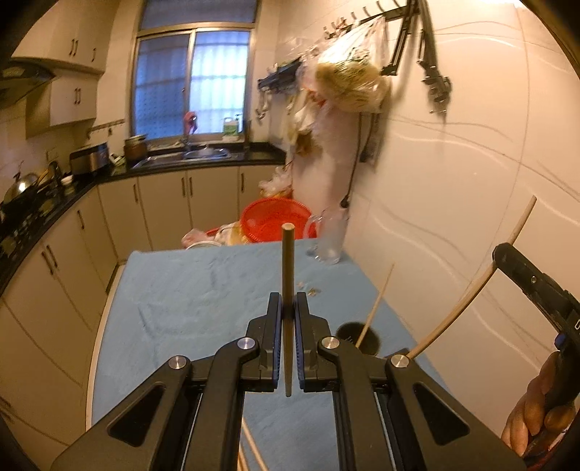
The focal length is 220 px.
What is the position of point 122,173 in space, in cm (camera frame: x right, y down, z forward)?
(-116.0, -47.1, 119.6)

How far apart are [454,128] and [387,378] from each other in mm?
572

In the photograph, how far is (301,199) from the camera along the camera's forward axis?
133.8 cm

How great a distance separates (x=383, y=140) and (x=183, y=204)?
4.447 feet

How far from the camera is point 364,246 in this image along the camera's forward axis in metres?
0.794

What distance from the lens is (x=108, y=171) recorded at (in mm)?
1257

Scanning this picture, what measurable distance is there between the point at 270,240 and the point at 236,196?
0.683 meters

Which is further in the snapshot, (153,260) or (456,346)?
(153,260)

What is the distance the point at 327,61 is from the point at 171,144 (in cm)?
172.4

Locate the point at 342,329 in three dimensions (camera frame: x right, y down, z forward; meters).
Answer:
(0.094, 0.152, 0.351)

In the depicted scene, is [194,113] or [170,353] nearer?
[170,353]

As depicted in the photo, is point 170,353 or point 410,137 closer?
point 170,353

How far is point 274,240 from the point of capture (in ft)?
3.392

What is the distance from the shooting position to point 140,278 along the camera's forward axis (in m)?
0.514

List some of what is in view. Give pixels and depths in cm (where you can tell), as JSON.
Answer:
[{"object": "red basket", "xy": [275, 219], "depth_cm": 114.7}, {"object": "glass mug", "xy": [327, 237]}, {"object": "dark holder", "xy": [355, 333], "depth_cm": 36.2}]

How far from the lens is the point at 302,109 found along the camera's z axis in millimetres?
941

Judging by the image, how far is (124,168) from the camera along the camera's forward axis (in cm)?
129.3

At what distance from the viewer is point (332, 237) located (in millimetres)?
625
